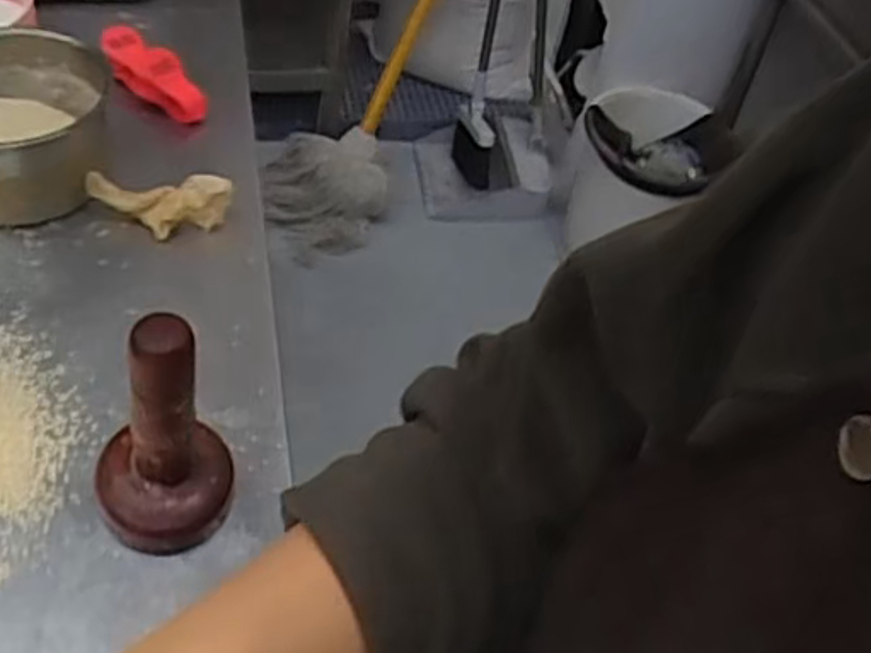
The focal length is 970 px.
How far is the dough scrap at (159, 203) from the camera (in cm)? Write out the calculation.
Endpoints: (87, 194), (231, 198)
Actual size ≈ 9.4 cm
Size in pixels = √((231 - 87)² + (198 - 194)²) = 144 px
Depth = focal length × actual size / size in pixels = 970 × 9.4 / 144 = 63.3 cm
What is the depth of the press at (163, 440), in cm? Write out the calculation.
Endpoints: (189, 323), (132, 548)
Actual size ≈ 10.8 cm
Size in pixels = √((189 - 132)² + (548 - 323)²) = 232 px
Depth = focal length × actual size / size in pixels = 970 × 10.8 / 232 = 45.2 cm
